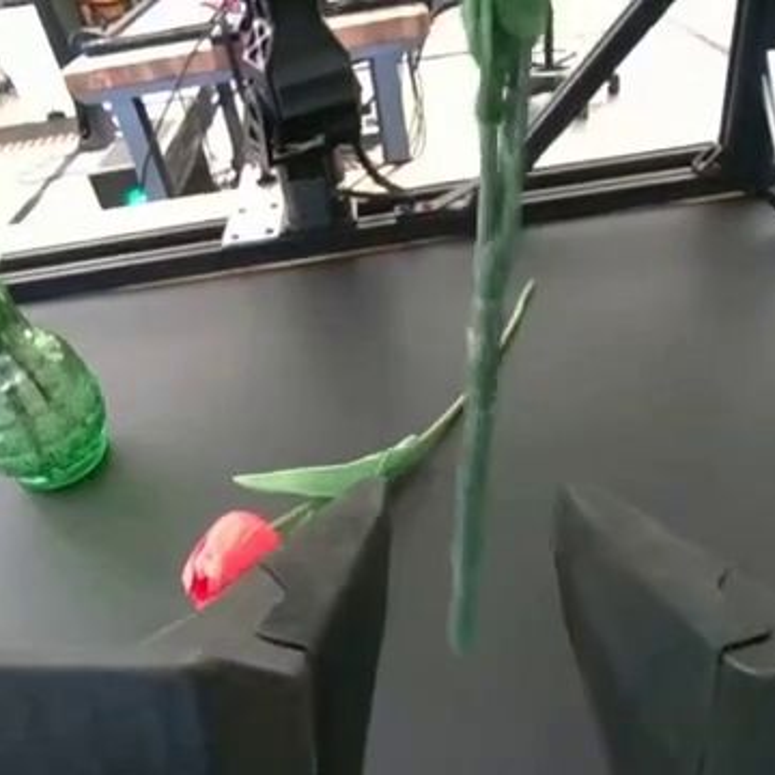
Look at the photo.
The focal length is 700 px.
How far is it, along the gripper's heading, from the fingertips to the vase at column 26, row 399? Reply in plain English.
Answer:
The vase at column 26, row 399 lies ahead of the gripper tips, along the gripper axis, by 0.252 m.
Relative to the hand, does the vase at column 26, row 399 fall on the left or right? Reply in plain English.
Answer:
With the gripper as reference, the vase at column 26, row 399 sits to the left.
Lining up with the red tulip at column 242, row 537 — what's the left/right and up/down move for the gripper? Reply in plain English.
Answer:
Relative to where the gripper currently aims, the red tulip at column 242, row 537 lies 0.089 m to the left and 0.113 m down.
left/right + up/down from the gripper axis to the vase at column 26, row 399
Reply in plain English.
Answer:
To center the vase at column 26, row 399 on the tool axis, the gripper moves 0.220 m to the left and 0.074 m down.
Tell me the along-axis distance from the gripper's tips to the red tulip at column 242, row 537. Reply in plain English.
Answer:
Along the tool axis, the red tulip at column 242, row 537 sits beyond the tool tip by 0.178 m.
